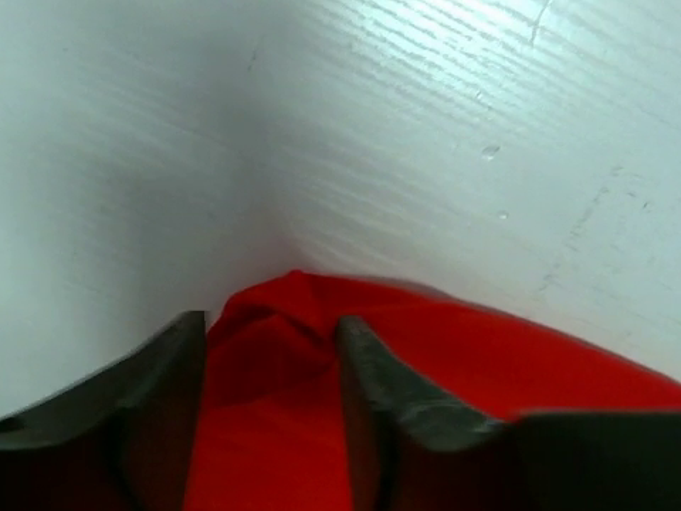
The range from the camera to the point at (274, 339) is 16.4 centimeters.
The point at (141, 427) appears at a camera distance of 8.9 centimeters.
Of the pair the point at (64, 439) and the point at (136, 259), the one farther out is the point at (136, 259).
Comparing the point at (302, 78) and the point at (468, 436), the smaller distance from the camera belongs to the point at (468, 436).
The distance from the camera to the point at (586, 200) is 16.8 centimeters.
